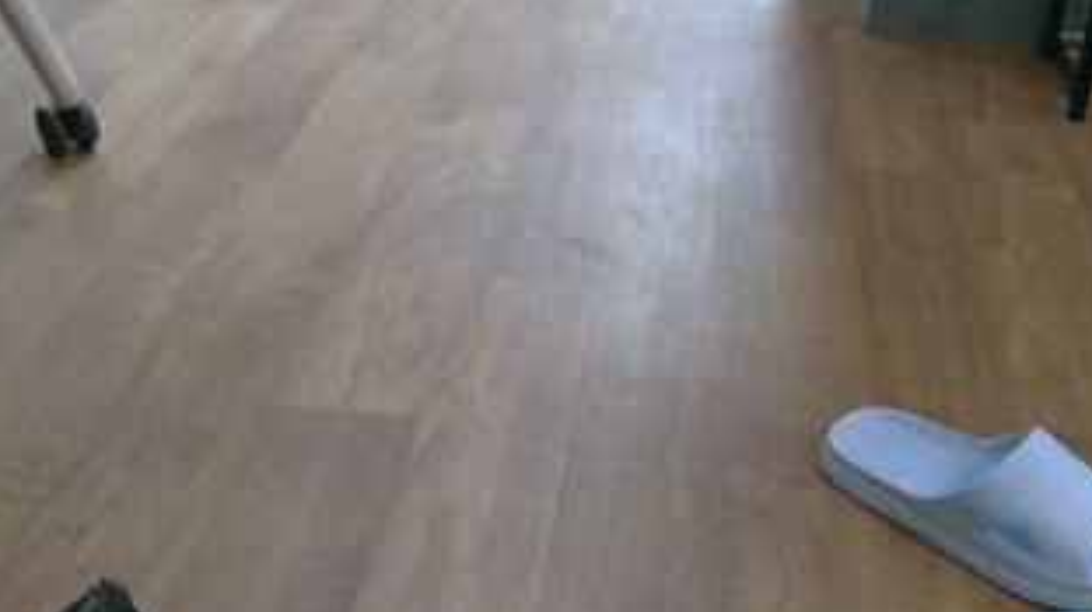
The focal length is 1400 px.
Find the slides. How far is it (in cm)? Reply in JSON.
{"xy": [1002, 508], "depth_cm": 81.9}
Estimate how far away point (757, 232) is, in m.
1.166
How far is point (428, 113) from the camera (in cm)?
136.4
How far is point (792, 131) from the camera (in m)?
1.343
